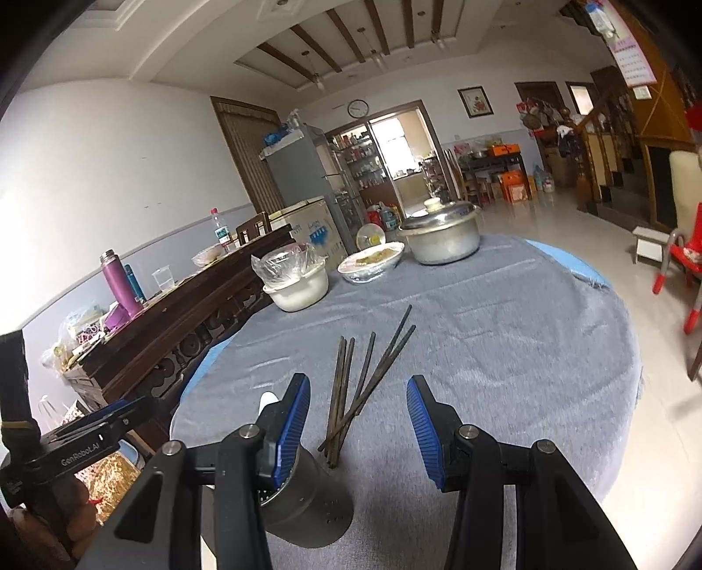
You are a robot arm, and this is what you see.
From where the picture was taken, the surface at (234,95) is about 2.29 m away.
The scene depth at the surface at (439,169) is 4.24 m.
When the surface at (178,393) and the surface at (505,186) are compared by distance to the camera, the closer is the surface at (178,393).
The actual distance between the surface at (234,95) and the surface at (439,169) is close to 3.60 m.
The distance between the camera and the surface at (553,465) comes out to 0.05 m.
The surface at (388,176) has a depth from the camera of 4.31 m.
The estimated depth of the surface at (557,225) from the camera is 2.03 m.
